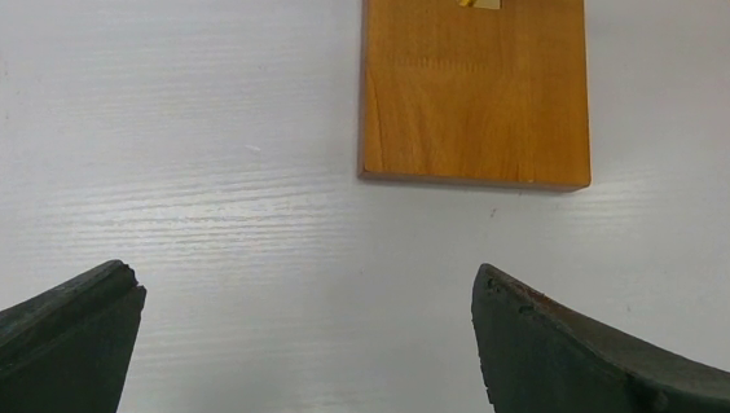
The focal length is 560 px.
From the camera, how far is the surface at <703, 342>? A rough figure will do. I'd say 0.32 metres.
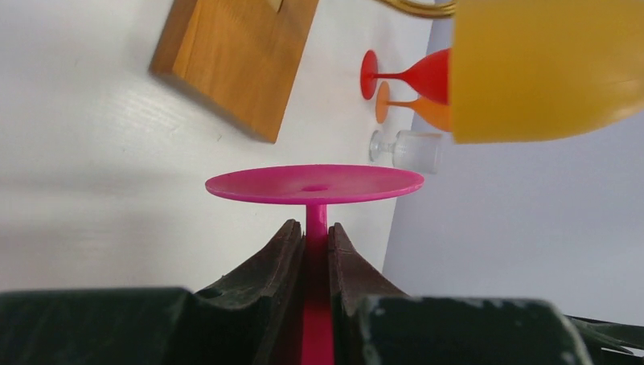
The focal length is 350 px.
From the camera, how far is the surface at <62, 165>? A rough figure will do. I'd say 0.18 metres.
